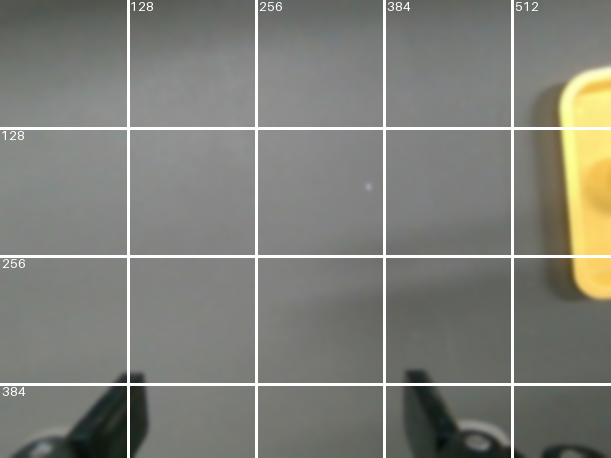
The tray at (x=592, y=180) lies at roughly 53.1 centimetres from the camera.
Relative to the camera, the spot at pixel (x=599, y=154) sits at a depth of 52.6 centimetres.
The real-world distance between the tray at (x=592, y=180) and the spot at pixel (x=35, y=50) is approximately 67.8 centimetres.
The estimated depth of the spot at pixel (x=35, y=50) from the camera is 53.0 centimetres.
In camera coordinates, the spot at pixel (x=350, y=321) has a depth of 57.3 centimetres.
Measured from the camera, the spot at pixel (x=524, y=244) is 55.0 centimetres away.
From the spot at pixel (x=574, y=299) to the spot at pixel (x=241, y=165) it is 44.5 centimetres.
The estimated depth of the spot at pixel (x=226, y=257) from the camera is 56.4 centimetres.
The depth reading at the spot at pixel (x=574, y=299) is 55.9 centimetres.
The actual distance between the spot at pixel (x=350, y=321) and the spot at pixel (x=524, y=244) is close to 23.3 centimetres.
